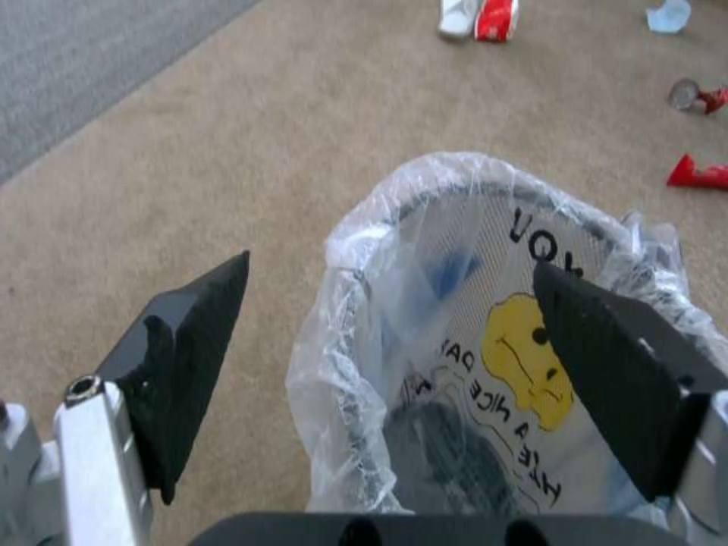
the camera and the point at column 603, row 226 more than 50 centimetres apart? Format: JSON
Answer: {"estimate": false}
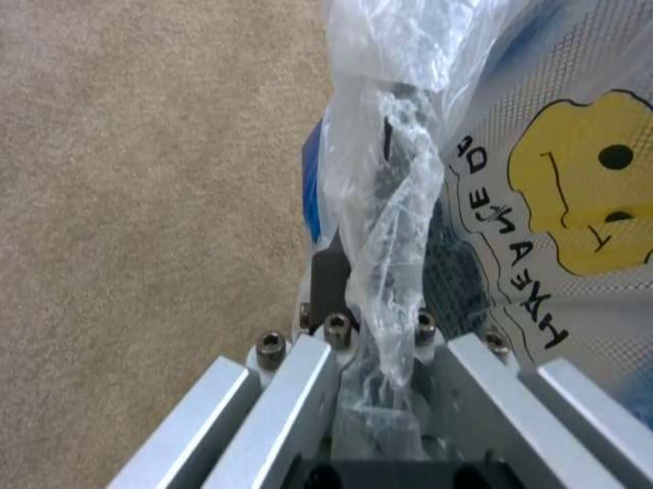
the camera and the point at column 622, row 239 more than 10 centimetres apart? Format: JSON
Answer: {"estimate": true}
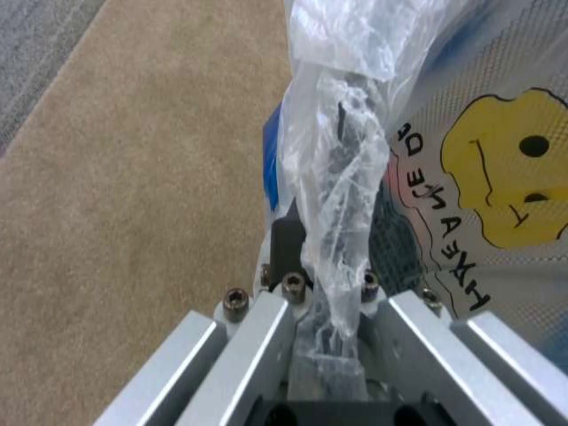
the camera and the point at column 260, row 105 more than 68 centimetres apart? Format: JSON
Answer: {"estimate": false}
